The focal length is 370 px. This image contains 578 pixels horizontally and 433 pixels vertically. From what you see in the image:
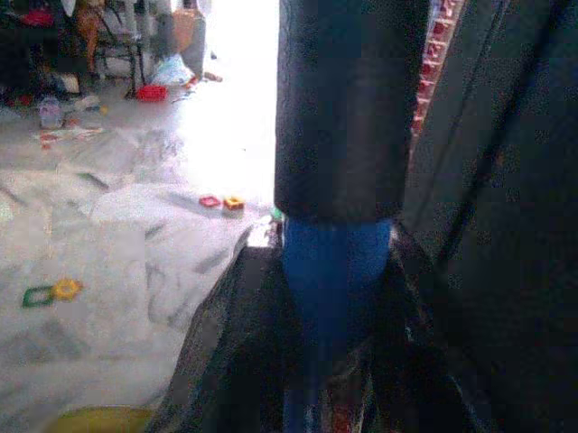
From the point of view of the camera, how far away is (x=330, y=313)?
0.070 meters

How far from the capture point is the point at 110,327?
0.993m

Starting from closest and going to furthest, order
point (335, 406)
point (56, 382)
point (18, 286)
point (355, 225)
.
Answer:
point (355, 225) < point (335, 406) < point (56, 382) < point (18, 286)

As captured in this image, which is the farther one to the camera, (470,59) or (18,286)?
(18,286)

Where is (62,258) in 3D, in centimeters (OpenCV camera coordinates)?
(-73.1, 14.6, 118.7)

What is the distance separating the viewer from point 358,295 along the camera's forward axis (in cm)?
6.9

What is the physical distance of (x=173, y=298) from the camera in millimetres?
1109

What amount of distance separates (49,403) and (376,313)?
101.2 centimetres

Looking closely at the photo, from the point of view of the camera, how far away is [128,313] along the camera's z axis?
103.8 centimetres

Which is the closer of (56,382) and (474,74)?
(474,74)

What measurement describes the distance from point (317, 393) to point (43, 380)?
40.42 inches

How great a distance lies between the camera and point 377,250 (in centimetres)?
6.6

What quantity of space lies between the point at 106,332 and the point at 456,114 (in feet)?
3.221

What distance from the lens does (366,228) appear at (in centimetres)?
6.2

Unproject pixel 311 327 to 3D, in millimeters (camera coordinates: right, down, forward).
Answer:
(4, 22, 72)

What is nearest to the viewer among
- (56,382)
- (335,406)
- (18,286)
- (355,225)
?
(355,225)

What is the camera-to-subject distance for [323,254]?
0.064m

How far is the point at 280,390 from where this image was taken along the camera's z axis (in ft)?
0.209

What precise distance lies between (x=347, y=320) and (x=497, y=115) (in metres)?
0.403

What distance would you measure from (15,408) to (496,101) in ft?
3.495

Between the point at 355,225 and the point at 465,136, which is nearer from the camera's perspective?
the point at 355,225

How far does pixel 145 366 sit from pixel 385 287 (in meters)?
0.989

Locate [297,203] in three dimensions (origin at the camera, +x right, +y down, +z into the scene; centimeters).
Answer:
(0.1, -0.2, 6.2)
